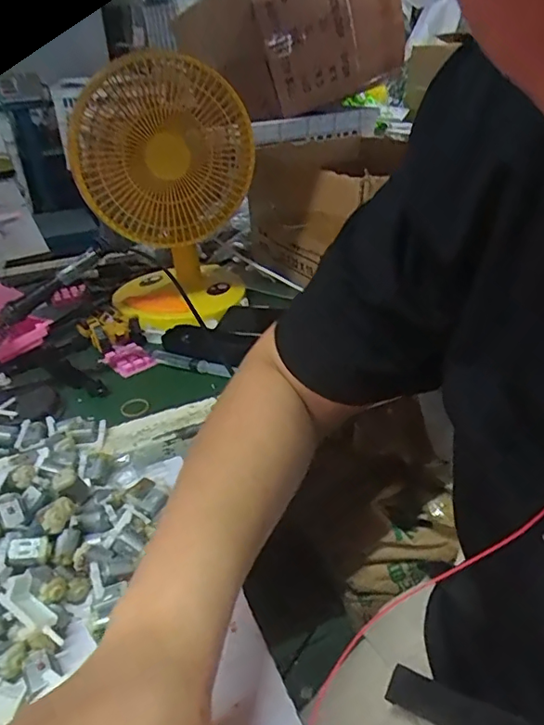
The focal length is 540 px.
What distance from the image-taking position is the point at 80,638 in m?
0.367

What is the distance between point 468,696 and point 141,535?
0.828ft

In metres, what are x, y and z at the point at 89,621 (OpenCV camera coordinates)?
(-0.125, 0.177, 0.368)

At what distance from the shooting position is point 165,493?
0.453m

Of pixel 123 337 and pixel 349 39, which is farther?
pixel 349 39

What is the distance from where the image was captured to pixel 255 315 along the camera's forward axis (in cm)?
75.5

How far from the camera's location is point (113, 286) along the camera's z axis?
862 mm

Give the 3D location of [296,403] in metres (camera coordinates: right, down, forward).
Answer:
(0.017, 0.029, 0.380)

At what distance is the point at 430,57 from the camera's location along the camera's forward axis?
1.611 meters

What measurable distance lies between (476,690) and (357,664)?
4.52 inches

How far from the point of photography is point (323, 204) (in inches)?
27.69

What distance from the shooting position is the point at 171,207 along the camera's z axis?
0.664 metres

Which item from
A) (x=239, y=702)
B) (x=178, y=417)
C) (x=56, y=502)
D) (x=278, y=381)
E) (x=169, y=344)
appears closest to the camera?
(x=239, y=702)

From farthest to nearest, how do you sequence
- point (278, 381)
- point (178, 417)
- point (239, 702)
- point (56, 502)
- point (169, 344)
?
point (169, 344) → point (178, 417) → point (56, 502) → point (278, 381) → point (239, 702)

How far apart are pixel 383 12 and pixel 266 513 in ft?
4.526

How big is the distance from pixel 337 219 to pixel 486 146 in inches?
19.09

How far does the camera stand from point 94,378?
2.117 feet

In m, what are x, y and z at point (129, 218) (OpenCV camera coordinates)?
(-0.179, -0.181, 0.678)

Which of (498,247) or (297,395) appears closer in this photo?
(498,247)

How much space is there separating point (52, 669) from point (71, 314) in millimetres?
528

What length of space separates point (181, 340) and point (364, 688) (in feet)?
1.424

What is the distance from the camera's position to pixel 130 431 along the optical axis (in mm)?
531

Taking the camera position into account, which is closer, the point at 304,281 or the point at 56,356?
the point at 56,356
